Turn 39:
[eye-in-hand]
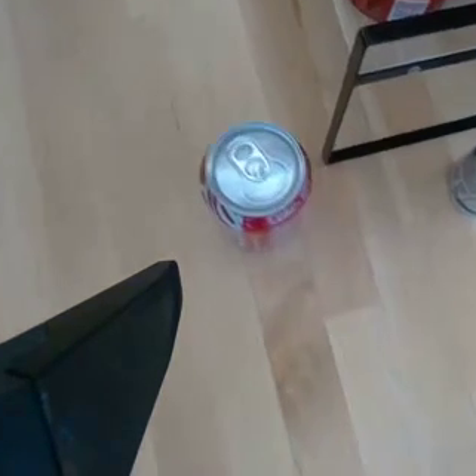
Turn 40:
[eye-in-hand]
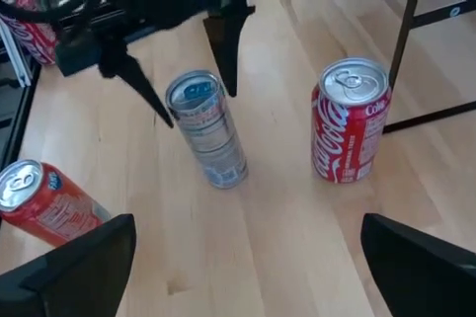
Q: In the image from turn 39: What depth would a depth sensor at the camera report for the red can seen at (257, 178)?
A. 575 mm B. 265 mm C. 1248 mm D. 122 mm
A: B.
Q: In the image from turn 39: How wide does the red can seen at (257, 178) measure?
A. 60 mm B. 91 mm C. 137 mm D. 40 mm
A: A.
